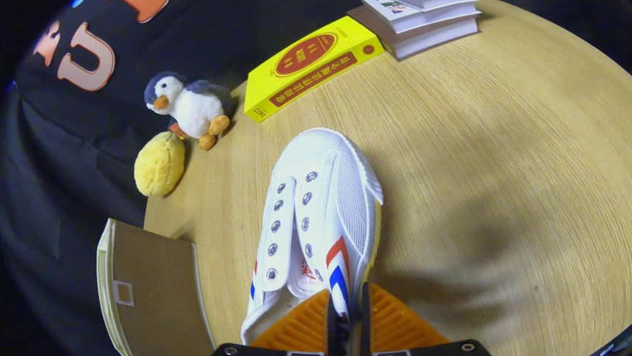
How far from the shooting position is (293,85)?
0.380 metres

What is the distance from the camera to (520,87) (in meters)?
0.187

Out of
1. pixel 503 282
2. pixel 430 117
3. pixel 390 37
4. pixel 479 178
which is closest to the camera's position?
pixel 503 282

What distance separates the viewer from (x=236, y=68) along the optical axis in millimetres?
659

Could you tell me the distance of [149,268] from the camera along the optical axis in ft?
0.921

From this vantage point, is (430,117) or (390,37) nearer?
(430,117)

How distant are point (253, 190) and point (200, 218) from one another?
0.500ft

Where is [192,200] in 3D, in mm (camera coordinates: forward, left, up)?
(470, 261, -51)

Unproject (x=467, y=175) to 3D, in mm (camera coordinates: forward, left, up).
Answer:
(193, -136, 4)

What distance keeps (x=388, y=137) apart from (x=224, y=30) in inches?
23.29

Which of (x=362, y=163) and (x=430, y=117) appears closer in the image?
(x=362, y=163)

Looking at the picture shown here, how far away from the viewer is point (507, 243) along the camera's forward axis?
0.486 ft

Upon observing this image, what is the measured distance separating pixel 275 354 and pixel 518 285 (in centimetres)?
18.8

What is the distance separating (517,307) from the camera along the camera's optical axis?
118 mm

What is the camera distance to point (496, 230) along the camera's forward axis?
15.8 cm

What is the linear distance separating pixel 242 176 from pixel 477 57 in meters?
0.405

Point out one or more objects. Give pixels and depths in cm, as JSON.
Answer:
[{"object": "flat brown box panel", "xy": [152, 291], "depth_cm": 26.0}, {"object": "yellow plush ball", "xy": [160, 164], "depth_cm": 49.9}, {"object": "wooden table", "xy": [520, 155], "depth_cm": 16.7}, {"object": "yellow book", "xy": [309, 65], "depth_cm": 36.6}, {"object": "plush penguin", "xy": [190, 107], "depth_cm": 45.6}, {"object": "white canvas shoe", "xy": [317, 208], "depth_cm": 14.4}]

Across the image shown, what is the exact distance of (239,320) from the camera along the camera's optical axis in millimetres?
266
